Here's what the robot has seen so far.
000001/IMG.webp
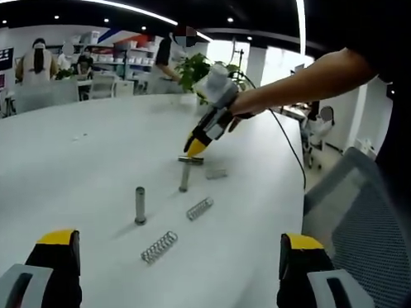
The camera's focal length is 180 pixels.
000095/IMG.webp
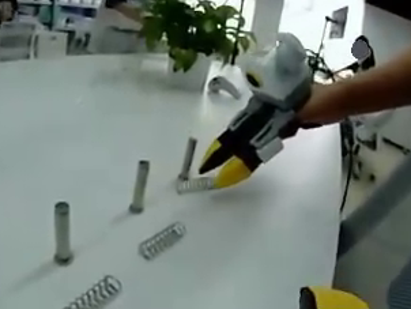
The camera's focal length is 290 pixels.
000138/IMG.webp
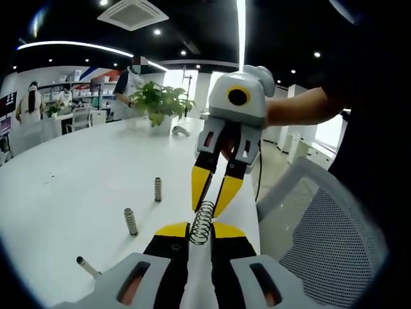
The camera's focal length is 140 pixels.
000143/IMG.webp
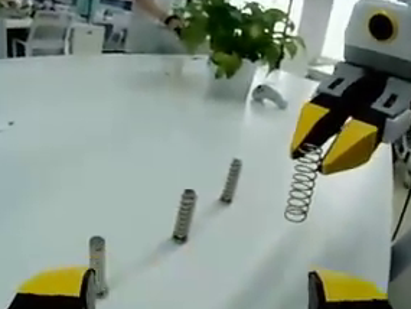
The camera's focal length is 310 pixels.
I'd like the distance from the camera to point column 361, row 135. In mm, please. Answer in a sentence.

Point column 361, row 135 has a depth from the camera of 175 millimeters.

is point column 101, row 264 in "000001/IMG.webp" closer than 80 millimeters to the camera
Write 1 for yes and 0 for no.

0

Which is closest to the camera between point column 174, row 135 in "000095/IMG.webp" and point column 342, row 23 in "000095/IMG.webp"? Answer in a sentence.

The nearer to the camera, of point column 174, row 135 in "000095/IMG.webp" and point column 342, row 23 in "000095/IMG.webp", is point column 174, row 135 in "000095/IMG.webp".

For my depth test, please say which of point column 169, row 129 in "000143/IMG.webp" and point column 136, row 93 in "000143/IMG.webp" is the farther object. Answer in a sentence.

For point column 169, row 129 in "000143/IMG.webp" versus point column 136, row 93 in "000143/IMG.webp", the deeper object is point column 136, row 93 in "000143/IMG.webp".

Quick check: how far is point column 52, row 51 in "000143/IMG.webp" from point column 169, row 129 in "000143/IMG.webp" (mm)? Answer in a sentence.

The vector from point column 52, row 51 in "000143/IMG.webp" to point column 169, row 129 in "000143/IMG.webp" has a length of 2655 millimeters.

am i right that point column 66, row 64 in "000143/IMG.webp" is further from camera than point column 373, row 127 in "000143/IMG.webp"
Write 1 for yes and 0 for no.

1

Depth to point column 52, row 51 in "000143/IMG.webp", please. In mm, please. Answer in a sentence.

The distance between the lens and point column 52, row 51 in "000143/IMG.webp" is 2600 millimeters.

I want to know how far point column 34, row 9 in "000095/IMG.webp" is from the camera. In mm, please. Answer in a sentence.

The distance between the lens and point column 34, row 9 in "000095/IMG.webp" is 3348 millimeters.

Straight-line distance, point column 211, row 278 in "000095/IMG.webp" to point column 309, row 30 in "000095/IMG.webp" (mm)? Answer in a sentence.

In the real scene, point column 211, row 278 in "000095/IMG.webp" and point column 309, row 30 in "000095/IMG.webp" are separated by 5053 millimeters, point to point.

